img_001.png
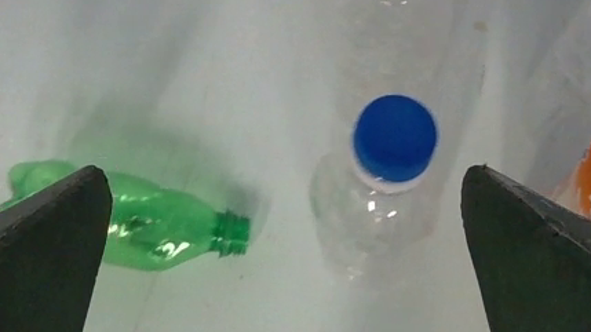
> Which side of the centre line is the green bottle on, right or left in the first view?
left
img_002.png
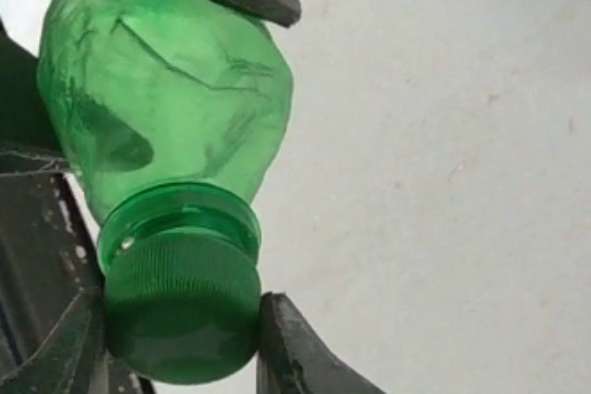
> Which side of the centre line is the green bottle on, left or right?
left
